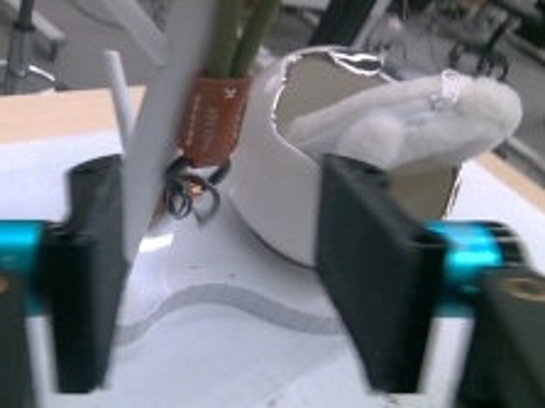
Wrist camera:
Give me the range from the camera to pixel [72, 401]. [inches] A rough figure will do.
Roughly 8 inches
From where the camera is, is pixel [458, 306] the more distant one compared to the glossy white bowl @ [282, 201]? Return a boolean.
False
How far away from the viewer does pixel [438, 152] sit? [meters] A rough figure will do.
Roughly 0.26 meters
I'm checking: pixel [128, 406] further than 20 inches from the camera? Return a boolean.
False
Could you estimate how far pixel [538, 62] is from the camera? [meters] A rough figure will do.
Roughly 4.08 meters
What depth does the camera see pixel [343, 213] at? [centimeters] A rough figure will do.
Roughly 10 centimeters
